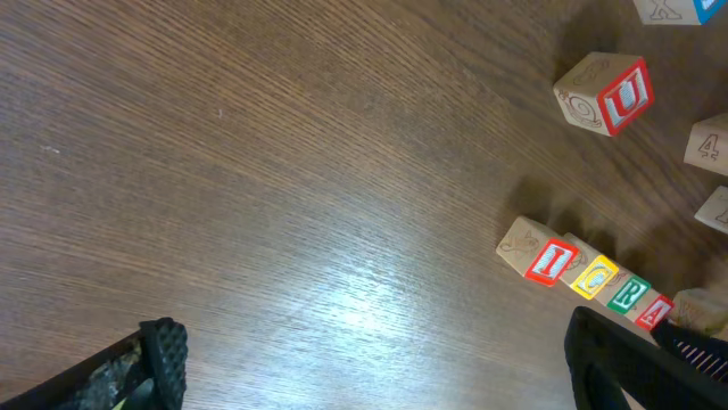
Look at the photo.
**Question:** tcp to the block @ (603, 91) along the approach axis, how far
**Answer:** About 11.9 centimetres

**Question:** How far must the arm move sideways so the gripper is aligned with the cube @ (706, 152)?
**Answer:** Right 23.5 centimetres

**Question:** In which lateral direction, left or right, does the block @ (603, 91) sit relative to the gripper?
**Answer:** Right

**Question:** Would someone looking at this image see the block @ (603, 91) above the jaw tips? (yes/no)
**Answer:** Yes

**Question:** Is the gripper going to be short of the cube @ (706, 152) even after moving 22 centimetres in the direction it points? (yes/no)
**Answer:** No

